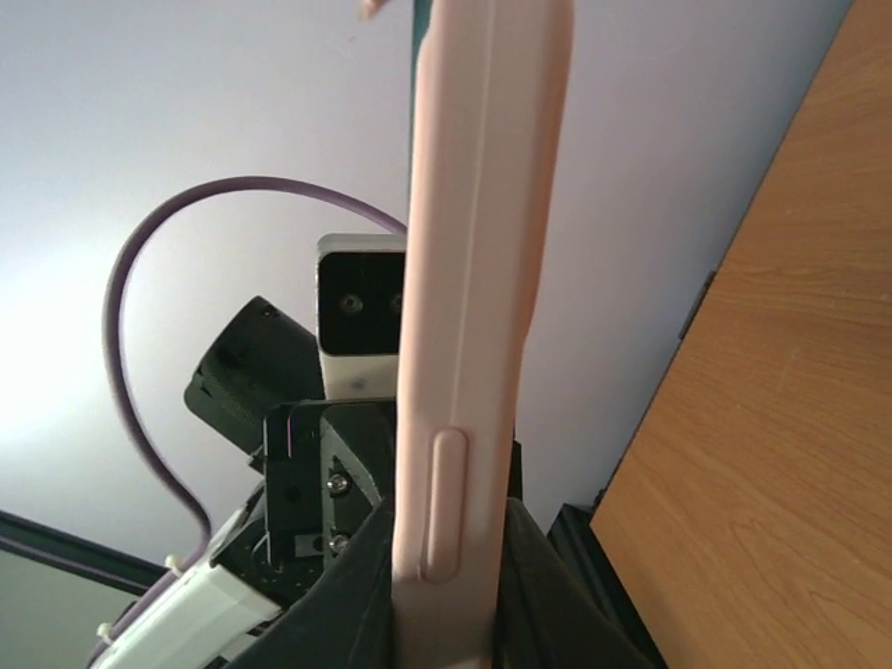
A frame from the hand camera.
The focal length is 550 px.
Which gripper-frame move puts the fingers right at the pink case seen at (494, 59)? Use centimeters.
right by 0.3 / up by 7.2 / back by 2.0

